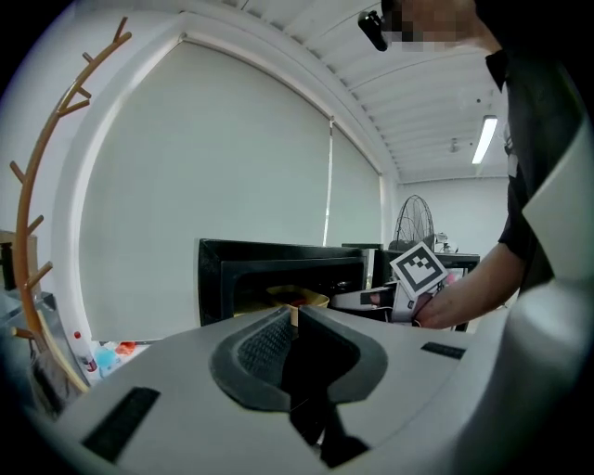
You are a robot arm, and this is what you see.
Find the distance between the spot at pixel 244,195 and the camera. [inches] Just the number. 32.1
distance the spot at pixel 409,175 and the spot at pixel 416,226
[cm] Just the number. 126.2
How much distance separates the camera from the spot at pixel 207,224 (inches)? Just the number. 27.0
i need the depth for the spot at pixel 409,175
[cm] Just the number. 261.8
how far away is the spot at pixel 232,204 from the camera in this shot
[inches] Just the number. 30.4
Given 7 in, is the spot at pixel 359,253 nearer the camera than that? no
